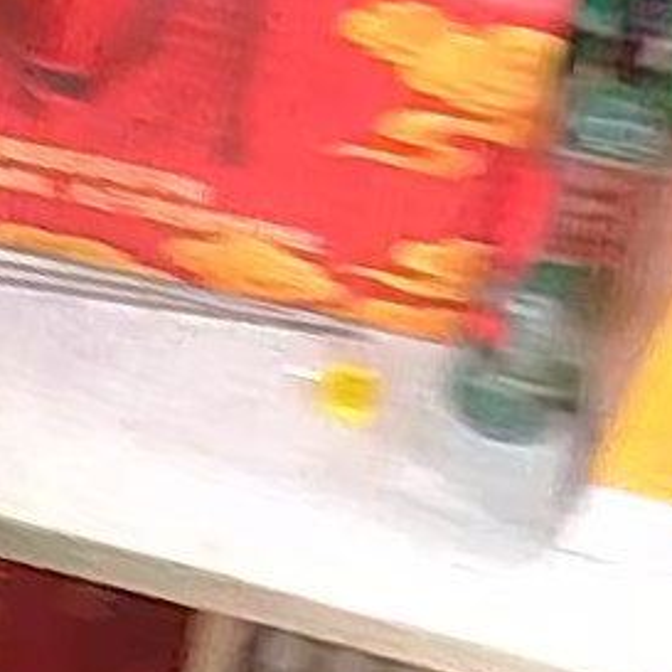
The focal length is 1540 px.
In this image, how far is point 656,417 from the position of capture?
2.366 ft

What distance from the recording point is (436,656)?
76.6 centimetres

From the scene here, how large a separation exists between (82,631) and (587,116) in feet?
1.55

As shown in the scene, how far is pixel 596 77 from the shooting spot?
28.34 inches

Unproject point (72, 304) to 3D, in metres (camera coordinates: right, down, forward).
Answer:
(-0.146, -0.017, 0.848)

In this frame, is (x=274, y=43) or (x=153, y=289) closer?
(x=274, y=43)

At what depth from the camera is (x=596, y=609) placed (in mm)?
783

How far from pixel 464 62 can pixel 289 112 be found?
0.09 metres

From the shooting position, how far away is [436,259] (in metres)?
0.82

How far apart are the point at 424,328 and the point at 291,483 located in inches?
4.74

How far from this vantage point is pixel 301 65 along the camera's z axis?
74.8 cm

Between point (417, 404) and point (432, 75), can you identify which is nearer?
point (432, 75)

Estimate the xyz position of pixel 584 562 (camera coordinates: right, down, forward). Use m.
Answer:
(0.123, 0.112, 0.801)

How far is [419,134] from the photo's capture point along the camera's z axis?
30.29 inches

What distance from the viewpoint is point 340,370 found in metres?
0.84

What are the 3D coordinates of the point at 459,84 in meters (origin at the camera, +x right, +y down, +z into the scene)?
(0.059, -0.121, 0.743)

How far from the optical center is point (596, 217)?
2.557 feet

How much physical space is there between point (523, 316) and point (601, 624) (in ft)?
0.52

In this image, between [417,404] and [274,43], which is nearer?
[274,43]

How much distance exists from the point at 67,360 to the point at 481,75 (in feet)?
0.87

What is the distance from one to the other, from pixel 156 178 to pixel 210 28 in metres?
0.10
